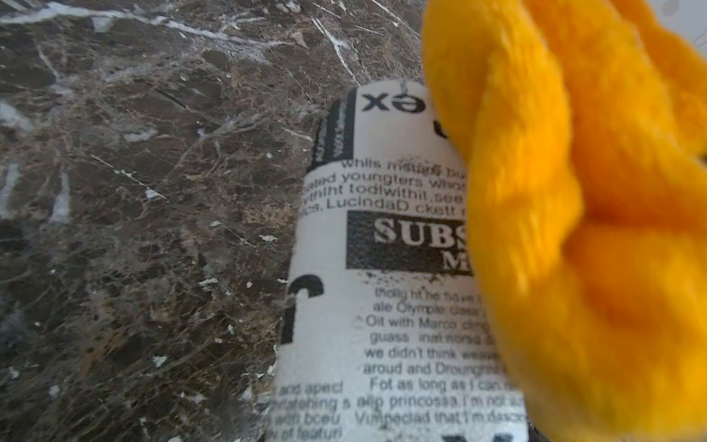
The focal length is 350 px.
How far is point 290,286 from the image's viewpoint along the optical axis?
8.4 centimetres

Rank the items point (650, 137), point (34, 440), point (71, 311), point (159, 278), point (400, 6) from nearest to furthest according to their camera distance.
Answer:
point (650, 137) < point (34, 440) < point (71, 311) < point (159, 278) < point (400, 6)

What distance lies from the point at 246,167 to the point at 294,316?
0.542 feet

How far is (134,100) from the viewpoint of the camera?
0.21 meters

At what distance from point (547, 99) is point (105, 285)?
0.597 feet

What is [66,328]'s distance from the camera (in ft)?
0.49

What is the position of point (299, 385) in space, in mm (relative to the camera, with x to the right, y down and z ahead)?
(-11, 32, 72)

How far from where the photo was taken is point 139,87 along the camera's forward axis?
0.21 m

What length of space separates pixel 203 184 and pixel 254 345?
8.9 centimetres

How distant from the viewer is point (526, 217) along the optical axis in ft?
0.20

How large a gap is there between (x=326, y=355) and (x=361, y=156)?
0.05 metres

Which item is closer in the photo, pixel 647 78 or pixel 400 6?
pixel 647 78

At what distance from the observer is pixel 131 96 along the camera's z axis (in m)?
0.21

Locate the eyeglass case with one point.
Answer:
(387,319)

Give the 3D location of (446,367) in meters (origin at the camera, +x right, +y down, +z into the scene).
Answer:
(0.020, 0.030, 0.071)

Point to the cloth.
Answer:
(601, 265)

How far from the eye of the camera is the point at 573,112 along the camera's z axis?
2.72 inches

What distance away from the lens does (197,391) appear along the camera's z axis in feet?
0.53

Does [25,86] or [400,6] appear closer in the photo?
[25,86]
